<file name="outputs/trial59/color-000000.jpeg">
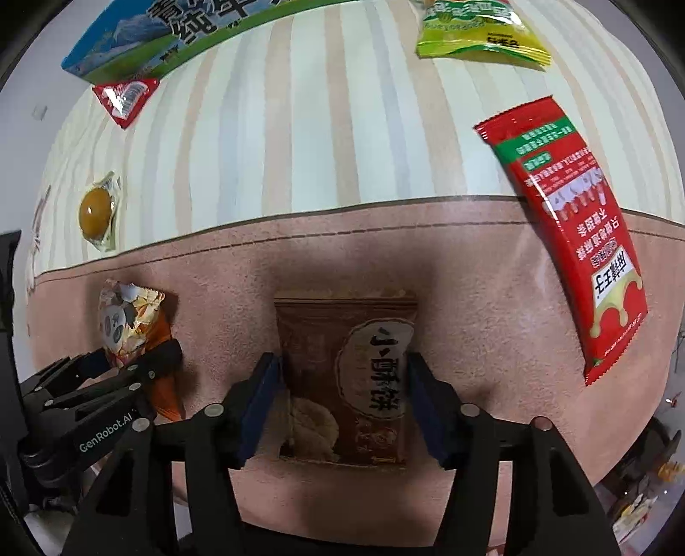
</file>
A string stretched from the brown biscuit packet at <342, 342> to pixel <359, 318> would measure 1.3 cm.
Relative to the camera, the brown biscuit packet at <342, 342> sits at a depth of 11.6 cm.
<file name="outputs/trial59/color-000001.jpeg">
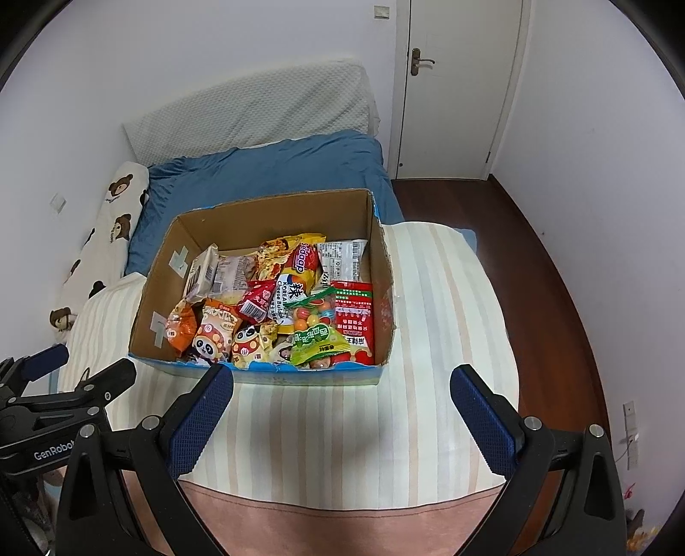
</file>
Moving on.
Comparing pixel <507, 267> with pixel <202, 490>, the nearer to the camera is pixel <202, 490>.
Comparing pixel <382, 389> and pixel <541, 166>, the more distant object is pixel <541, 166>.
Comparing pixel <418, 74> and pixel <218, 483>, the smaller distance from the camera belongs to pixel <218, 483>.
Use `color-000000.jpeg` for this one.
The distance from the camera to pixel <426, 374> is 10.1 cm.
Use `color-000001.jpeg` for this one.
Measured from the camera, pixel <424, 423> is 29.6 cm away.
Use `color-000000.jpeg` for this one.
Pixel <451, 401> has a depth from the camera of 8.3 cm.
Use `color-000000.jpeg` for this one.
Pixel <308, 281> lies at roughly 13.0 cm from the camera.
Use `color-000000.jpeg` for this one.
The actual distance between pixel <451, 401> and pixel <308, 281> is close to 8.5 cm.
